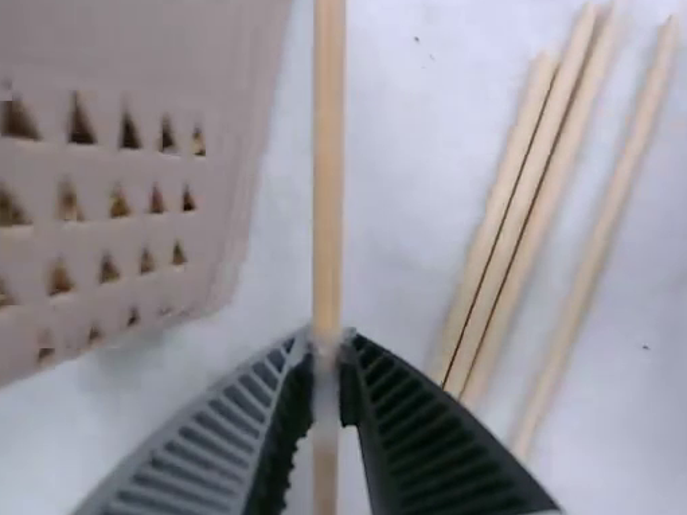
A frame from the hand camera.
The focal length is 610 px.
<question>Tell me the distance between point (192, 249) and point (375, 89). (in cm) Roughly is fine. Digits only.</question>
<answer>7</answer>
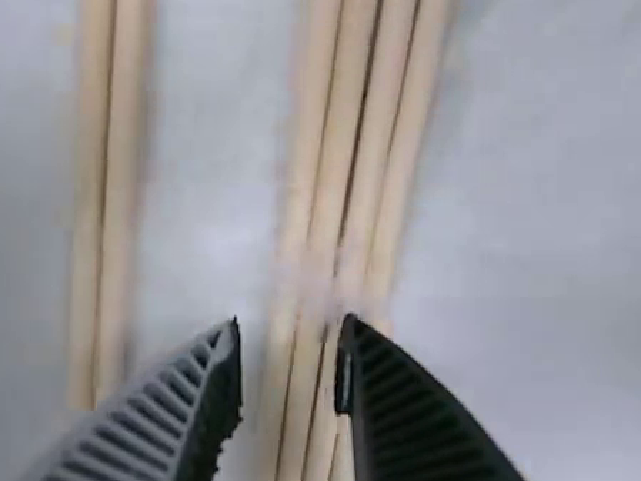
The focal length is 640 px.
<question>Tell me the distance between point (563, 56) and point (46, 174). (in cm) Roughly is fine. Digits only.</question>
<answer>10</answer>
